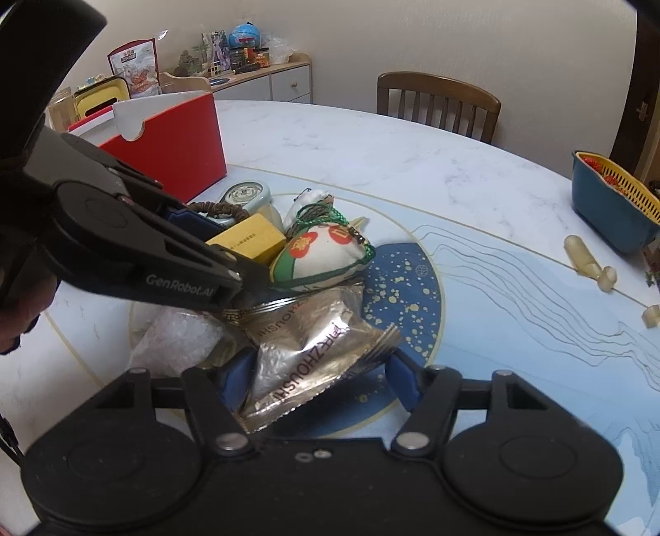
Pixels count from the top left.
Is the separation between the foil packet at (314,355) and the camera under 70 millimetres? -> no
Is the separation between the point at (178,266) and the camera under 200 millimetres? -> yes
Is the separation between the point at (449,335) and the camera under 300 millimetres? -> yes
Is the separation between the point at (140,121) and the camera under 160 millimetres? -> no
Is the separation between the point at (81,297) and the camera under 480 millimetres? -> yes
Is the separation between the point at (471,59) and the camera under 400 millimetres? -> no
